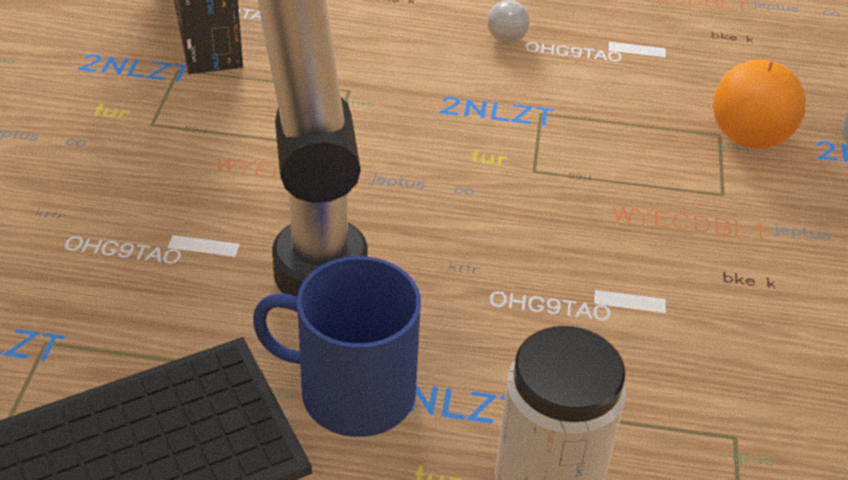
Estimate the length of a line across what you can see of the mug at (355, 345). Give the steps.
Actual size ≈ 12.8 cm
Opposite edges: (314, 270), (399, 423)
Apparent size = √((399 - 314)² + (423 - 270)²) = 175 px
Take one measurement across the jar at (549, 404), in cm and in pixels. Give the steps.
Actual size ≈ 7.3 cm
Opposite edges: (505, 398), (621, 414)
Apparent size = √((621 - 505)² + (414 - 398)²) = 117 px
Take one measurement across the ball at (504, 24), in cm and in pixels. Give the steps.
Actual size ≈ 4.1 cm
Opposite edges: (493, 36), (523, 6)
Apparent size = √((523 - 493)² + (36 - 6)²) = 42 px
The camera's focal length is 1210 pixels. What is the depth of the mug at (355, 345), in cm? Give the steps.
Distance = focal length · actual size / apparent size = 1210 · 12.8 / 175 = 88.5 cm
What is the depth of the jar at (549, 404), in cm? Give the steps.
Distance = focal length · actual size / apparent size = 1210 · 7.3 / 117 = 75.5 cm
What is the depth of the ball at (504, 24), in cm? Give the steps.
Distance = focal length · actual size / apparent size = 1210 · 4.1 / 42 = 118.1 cm
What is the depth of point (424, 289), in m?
0.975
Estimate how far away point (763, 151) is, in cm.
111.7
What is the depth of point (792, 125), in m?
1.079
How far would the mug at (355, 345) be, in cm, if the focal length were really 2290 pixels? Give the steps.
Distance = focal length · actual size / apparent size = 2290 · 12.8 / 175 = 167.5 cm
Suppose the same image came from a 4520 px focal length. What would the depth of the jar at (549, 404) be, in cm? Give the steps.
Distance = focal length · actual size / apparent size = 4520 · 7.3 / 117 = 282.0 cm
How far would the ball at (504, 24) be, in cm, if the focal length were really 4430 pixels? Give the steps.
Distance = focal length · actual size / apparent size = 4430 · 4.1 / 42 = 432.5 cm
